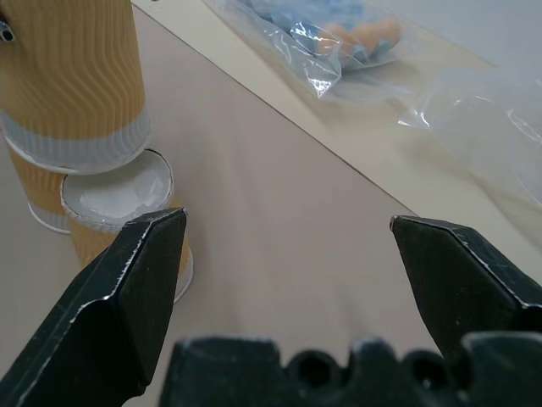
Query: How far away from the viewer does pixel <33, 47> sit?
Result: 113 millimeters
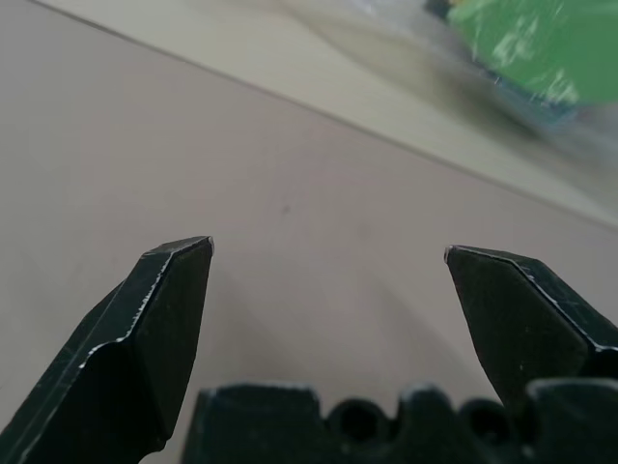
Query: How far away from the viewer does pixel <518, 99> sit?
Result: 249 millimeters
